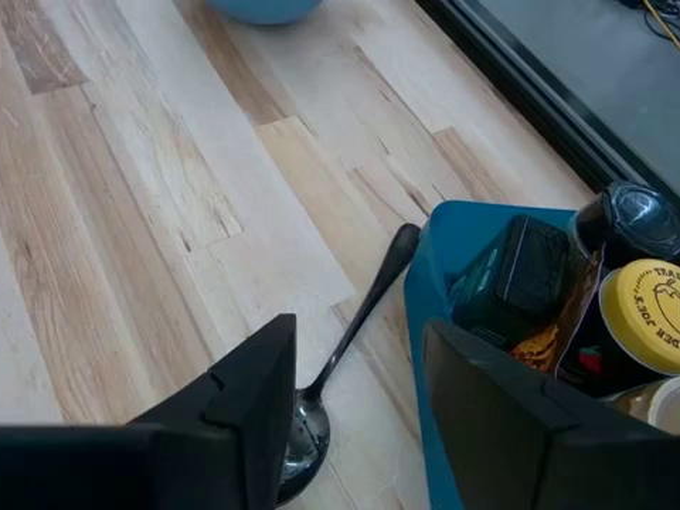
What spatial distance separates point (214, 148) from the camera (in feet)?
1.072

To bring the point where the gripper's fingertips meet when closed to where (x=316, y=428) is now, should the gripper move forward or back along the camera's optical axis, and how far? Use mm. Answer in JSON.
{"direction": "forward", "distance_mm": 125}

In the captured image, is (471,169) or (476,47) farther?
(476,47)

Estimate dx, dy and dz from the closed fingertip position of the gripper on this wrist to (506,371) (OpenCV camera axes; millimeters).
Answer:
(22, 0, -33)

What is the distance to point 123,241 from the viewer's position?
0.911ft

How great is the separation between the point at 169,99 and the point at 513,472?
345 mm

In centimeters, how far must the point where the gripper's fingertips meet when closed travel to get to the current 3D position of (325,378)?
16.0

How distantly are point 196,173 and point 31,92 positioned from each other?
135 mm

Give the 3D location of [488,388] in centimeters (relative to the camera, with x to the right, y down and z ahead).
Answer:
(2.3, 2.1, 7.4)

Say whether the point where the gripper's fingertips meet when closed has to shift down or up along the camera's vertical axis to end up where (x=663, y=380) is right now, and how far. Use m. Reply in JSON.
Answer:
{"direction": "down", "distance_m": 0.029}

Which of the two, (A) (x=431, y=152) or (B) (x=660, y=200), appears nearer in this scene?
(B) (x=660, y=200)

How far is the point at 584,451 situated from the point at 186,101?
351 millimetres

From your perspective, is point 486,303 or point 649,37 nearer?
point 486,303

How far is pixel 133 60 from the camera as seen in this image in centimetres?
35.1

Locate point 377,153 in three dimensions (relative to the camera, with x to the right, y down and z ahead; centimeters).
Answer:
(2.8, -7.8, 35.7)

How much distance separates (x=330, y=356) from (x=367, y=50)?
0.284 metres

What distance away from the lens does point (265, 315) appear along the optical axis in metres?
0.275

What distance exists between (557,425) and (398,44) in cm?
42.6

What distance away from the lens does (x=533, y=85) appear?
408 mm

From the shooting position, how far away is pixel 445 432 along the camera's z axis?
91 mm

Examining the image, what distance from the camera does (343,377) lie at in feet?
0.876

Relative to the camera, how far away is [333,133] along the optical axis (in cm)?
35.7

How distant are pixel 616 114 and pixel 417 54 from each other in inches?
74.74

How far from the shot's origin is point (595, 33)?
2226mm

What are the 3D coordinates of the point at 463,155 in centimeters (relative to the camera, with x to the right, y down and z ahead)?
(9.9, -8.0, 37.5)

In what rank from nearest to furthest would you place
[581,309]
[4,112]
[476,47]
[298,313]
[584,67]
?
[581,309]
[298,313]
[4,112]
[476,47]
[584,67]

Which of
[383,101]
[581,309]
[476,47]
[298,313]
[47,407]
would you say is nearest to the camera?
[581,309]
